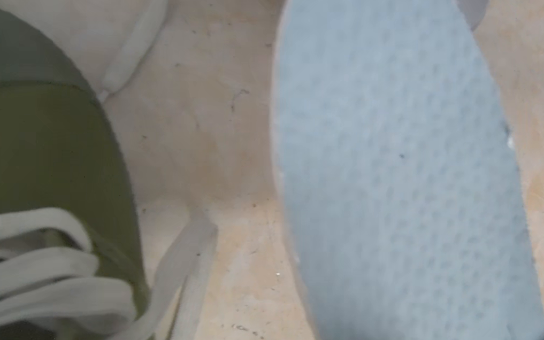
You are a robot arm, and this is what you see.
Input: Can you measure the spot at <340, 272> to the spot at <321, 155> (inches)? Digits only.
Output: 1.0
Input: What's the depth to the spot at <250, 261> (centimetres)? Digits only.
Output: 22.8
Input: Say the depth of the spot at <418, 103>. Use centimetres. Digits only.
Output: 9.0
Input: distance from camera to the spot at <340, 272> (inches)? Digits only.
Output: 3.1
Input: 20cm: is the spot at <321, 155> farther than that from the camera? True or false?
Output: false
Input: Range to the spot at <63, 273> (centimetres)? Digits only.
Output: 12.2
